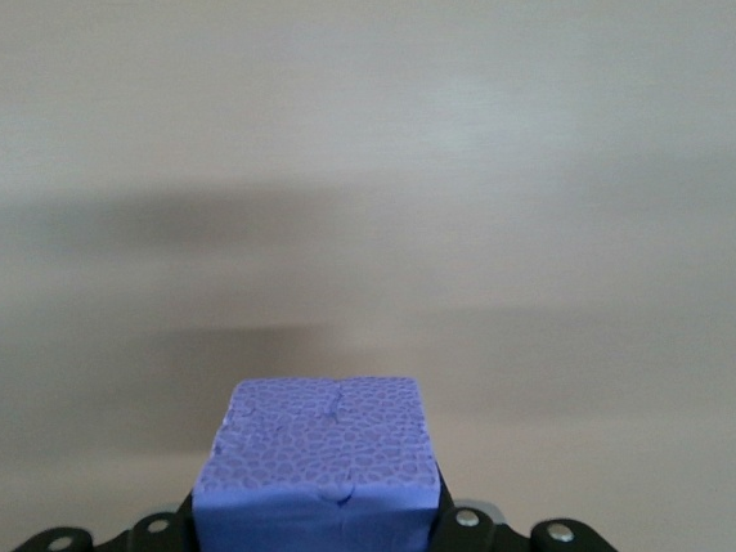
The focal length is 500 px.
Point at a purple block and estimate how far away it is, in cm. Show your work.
Pixel: (317, 492)
Endpoints: (194, 485), (439, 485)
Apparent size = 439 - 194 = 245 px
Real size ~ 5.5 cm
Distance = focal length * real size / apparent size = 500 * 5.5 / 245 = 11.2 cm
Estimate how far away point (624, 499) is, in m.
0.30
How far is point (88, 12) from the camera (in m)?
0.23
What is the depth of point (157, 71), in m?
0.23
